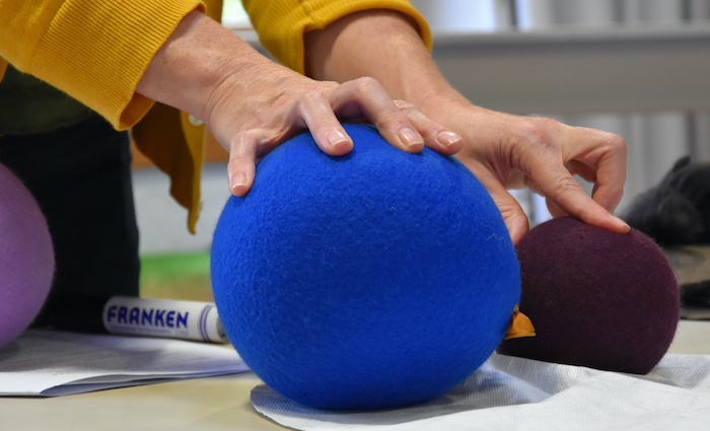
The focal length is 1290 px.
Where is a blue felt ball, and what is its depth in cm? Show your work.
Position in the image: (363, 274)
Endpoints: (214, 259), (518, 289)
Apparent size = √((518 - 214)² + (289 - 259)²) = 305 px
Actual size ≈ 17.9 cm
Depth = focal length · actual size / apparent size = 1290 · 17.9 / 305 = 75.7 cm
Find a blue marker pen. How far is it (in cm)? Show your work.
Position in the image: (139, 317)
Endpoints: (52, 309), (220, 324)
Apparent size = √((220 - 52)² + (324 - 309)²) = 169 px
Actual size ≈ 14.2 cm
Depth = focal length · actual size / apparent size = 1290 · 14.2 / 169 = 108.4 cm
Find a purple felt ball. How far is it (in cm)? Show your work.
Position in the image: (595, 298)
Endpoints: (520, 264), (675, 333)
Apparent size = √((675 - 520)² + (333 - 264)²) = 170 px
Actual size ≈ 10.8 cm
Depth = focal length · actual size / apparent size = 1290 · 10.8 / 170 = 82.0 cm
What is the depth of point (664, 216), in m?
1.223
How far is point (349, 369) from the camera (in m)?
0.758
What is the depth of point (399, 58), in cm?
101.6
